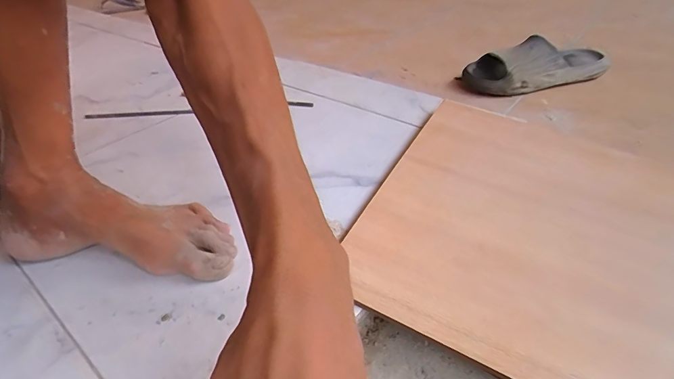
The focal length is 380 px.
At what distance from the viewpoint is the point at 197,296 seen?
36.6cm

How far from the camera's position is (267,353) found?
0.485ft

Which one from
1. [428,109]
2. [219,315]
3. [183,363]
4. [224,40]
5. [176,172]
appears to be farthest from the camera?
[428,109]

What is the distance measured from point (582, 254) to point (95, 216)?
1.579 feet

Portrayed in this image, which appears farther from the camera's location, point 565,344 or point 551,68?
point 551,68

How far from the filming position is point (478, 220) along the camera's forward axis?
420 millimetres

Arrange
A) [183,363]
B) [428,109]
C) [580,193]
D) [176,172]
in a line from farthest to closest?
[428,109]
[176,172]
[580,193]
[183,363]

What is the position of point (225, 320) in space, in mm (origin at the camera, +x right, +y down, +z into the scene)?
(-100, 118, 346)

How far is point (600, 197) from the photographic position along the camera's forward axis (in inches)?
17.81

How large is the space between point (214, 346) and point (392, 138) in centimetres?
39.5

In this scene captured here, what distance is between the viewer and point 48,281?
1.285 ft

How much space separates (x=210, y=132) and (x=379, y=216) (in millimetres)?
224

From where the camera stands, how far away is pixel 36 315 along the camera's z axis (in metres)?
0.361

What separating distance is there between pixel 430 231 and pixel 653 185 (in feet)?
1.062

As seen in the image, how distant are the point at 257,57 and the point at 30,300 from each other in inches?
13.29

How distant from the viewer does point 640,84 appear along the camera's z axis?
2.246 ft

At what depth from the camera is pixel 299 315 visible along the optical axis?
0.156 m

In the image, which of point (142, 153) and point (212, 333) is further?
point (142, 153)

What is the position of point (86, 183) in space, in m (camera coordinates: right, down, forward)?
(-0.250, -0.006, 0.385)

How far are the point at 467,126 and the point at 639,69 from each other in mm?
402

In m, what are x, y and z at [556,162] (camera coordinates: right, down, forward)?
(0.281, -0.034, 0.491)

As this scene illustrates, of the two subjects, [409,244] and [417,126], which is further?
[417,126]

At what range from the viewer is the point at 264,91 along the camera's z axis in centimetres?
24.4
